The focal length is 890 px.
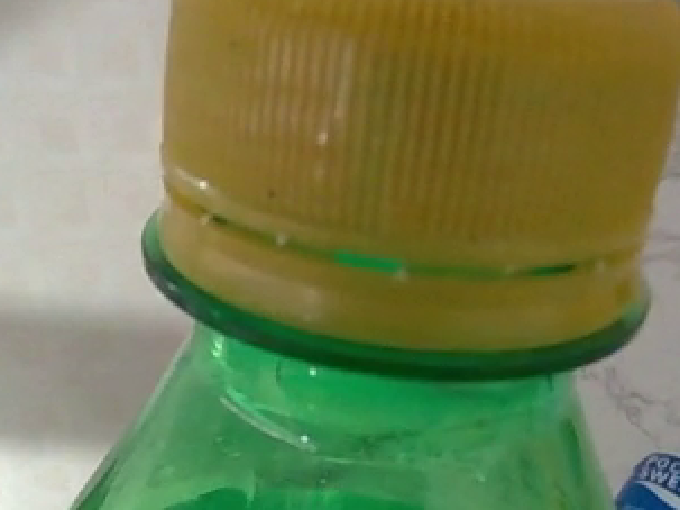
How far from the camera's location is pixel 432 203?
0.07 m

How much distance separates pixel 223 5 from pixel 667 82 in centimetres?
3.5

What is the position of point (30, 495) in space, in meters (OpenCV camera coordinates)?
(-0.230, 0.178, 0.637)

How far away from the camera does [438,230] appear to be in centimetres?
6.6

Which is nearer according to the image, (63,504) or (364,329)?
(364,329)

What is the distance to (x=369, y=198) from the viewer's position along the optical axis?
0.07m

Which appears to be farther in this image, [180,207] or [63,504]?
[63,504]

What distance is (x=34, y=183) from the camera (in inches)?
23.92

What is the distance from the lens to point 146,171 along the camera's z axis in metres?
0.64

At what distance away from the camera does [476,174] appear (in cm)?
6.5

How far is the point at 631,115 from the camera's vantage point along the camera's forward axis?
0.226ft

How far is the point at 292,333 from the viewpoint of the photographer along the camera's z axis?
0.227 feet

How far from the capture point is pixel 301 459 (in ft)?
0.23

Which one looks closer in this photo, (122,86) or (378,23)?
(378,23)

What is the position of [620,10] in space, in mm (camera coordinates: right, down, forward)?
(21, -18, 68)

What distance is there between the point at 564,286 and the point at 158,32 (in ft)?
1.95

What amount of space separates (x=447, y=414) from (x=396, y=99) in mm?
25

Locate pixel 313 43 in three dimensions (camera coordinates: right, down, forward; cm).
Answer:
(-0.2, -1.5, 6.5)

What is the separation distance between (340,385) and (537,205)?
0.02 meters
